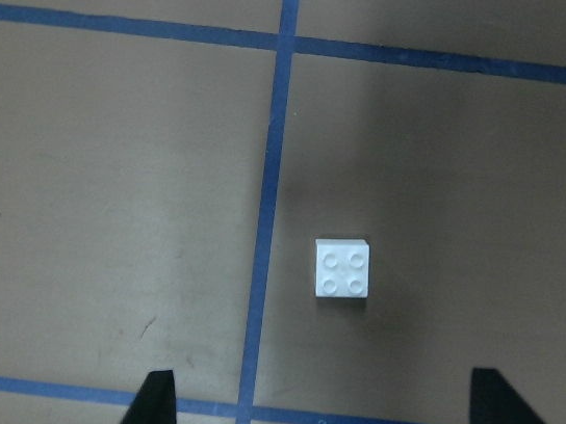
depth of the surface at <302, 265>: 12 inches
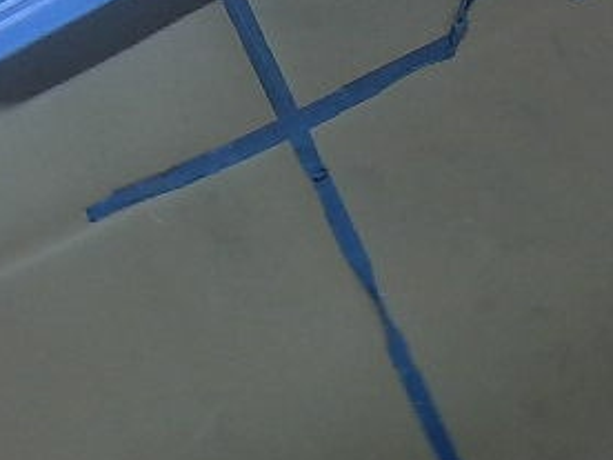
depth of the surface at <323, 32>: 18 inches
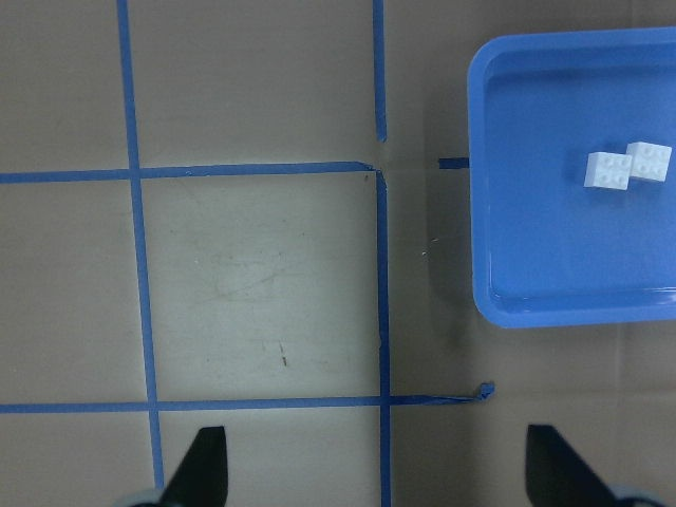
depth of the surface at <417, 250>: 19 inches
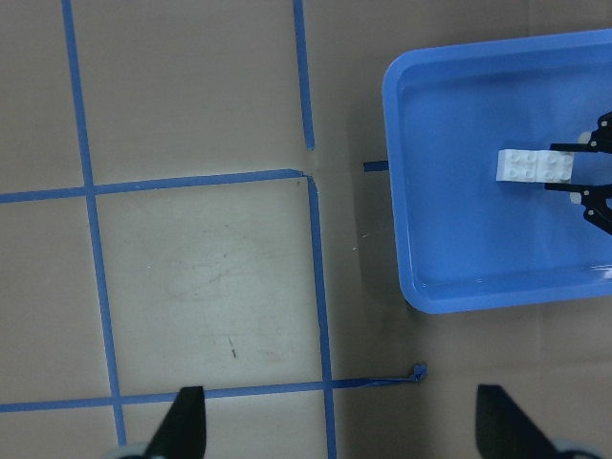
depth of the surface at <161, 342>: 20 inches
